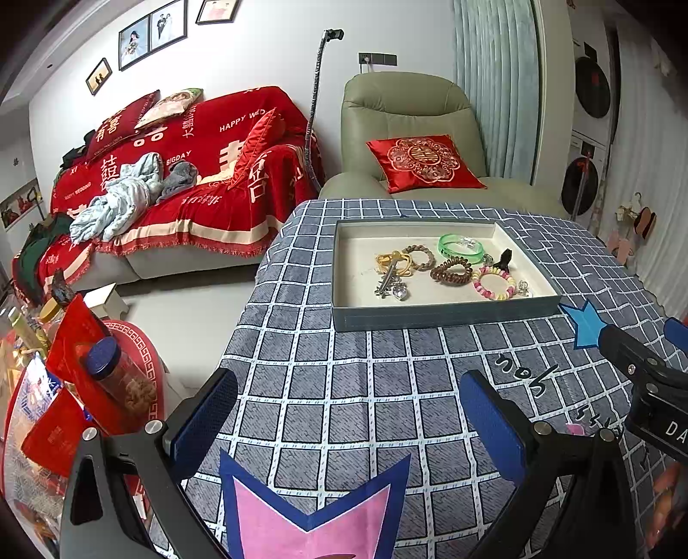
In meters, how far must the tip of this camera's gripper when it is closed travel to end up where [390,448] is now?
0.105

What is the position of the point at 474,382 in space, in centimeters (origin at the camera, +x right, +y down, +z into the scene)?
(5.1, 3.5, 9.4)

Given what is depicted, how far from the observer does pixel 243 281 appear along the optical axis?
1289 millimetres

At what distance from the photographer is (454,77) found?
4.111ft

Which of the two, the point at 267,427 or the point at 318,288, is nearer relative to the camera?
the point at 267,427

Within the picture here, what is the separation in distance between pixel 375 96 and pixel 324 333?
1321 millimetres

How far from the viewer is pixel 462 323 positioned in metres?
0.275

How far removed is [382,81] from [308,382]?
1451 mm

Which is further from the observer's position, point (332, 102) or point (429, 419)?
point (332, 102)

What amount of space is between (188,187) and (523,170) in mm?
1769

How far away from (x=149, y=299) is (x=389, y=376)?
1529 mm

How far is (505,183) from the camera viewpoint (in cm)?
94.2

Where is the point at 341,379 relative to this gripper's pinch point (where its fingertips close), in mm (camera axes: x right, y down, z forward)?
(-5, 44, 106)

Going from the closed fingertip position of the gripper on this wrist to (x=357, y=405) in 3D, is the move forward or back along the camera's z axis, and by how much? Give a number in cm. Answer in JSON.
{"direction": "forward", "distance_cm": 8.3}

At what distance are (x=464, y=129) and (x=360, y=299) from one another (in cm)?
134.2

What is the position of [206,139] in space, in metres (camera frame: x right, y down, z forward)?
(-0.844, -0.926, 1.233)

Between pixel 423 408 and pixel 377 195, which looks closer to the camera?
pixel 423 408

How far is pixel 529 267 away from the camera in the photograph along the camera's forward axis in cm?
32.5

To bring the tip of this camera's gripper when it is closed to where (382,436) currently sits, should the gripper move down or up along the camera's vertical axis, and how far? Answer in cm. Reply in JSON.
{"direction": "down", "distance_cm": 7.9}

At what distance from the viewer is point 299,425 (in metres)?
0.203

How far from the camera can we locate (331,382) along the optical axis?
9.28 inches

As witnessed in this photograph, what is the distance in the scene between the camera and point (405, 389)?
0.730ft

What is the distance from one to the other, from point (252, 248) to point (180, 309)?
56.2 cm

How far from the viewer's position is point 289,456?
0.180 metres

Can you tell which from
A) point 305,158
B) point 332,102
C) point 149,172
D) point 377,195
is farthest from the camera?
point 332,102

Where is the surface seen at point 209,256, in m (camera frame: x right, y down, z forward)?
(-0.614, -0.170, 1.061)

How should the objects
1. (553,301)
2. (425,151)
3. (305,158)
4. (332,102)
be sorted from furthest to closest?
(332,102), (425,151), (305,158), (553,301)
